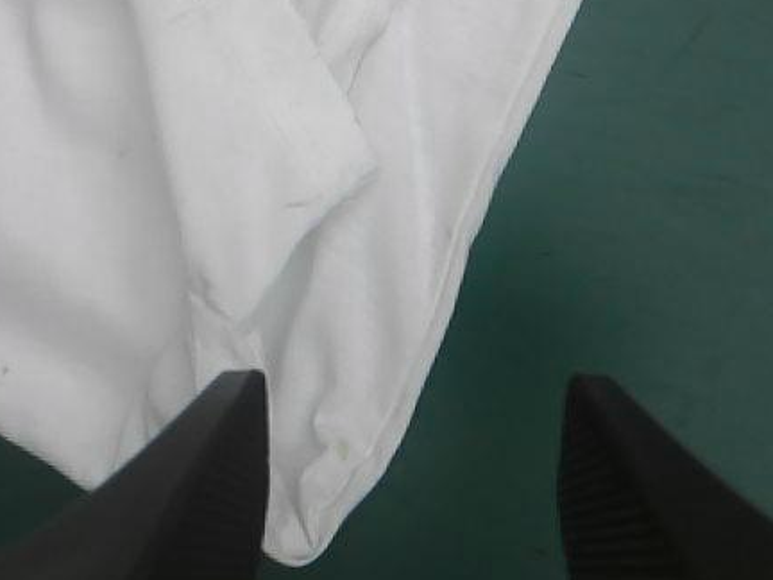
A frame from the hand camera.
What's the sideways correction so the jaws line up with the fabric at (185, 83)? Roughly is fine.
left by 3 inches

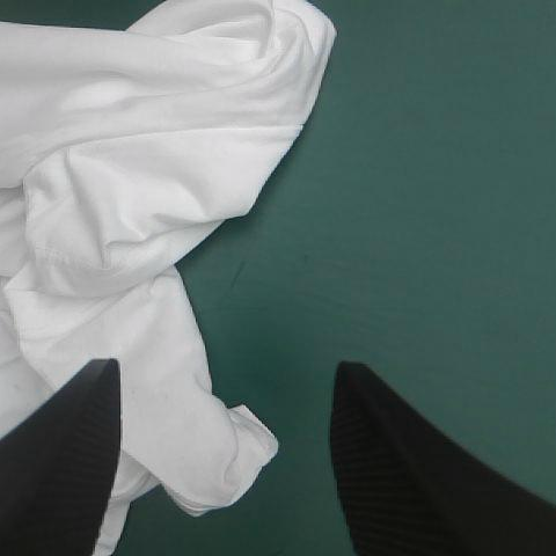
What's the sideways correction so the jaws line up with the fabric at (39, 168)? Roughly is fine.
left by 4 inches

